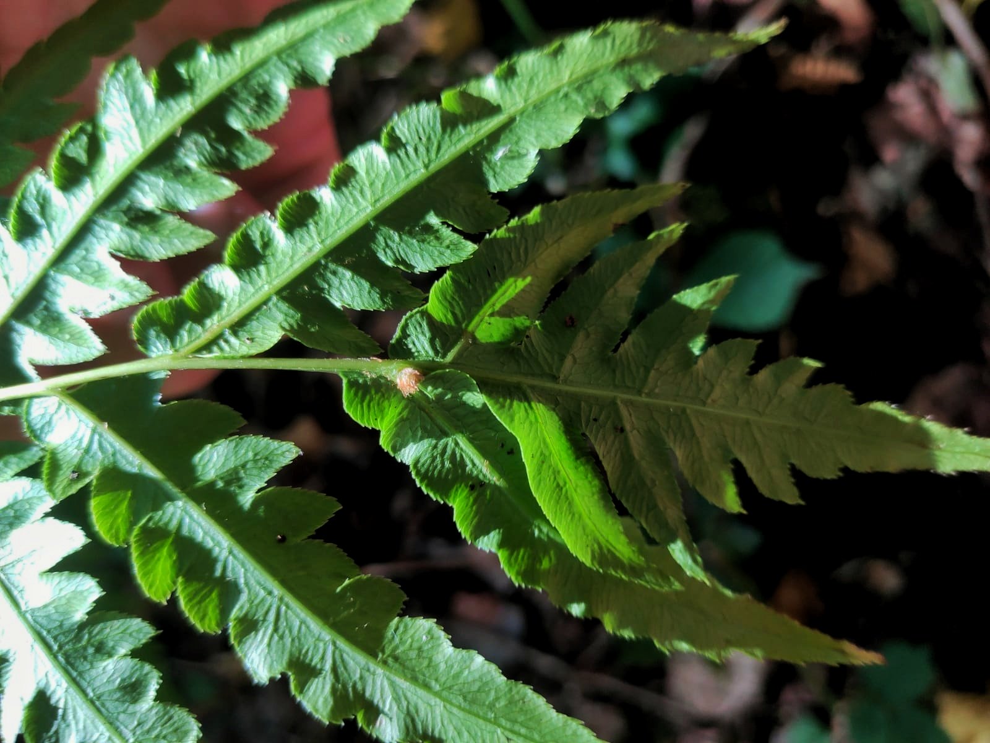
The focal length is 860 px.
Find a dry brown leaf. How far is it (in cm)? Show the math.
Pixel: (817, 73)
Opposite edges: (778, 75), (861, 72)
Span in pixels = sqrt((861 - 778)^2 + (75 - 72)^2) = 83 px
Physical span: about 2.0 cm
Depth = focal length * physical span / span in pixels = 860 * 2.0 / 83 = 20.7 cm
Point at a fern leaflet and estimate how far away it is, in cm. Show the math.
Pixel: (412, 196)
Opposite edges: (154, 355), (768, 33)
Span in pixels = sqrt((768 - 154)^2 + (355 - 33)^2) = 693 px
Physical span: about 8.4 cm
Depth = focal length * physical span / span in pixels = 860 * 8.4 / 693 = 10.4 cm
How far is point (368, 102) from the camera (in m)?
0.231
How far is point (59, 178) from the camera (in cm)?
11.1
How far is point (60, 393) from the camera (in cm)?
11.4
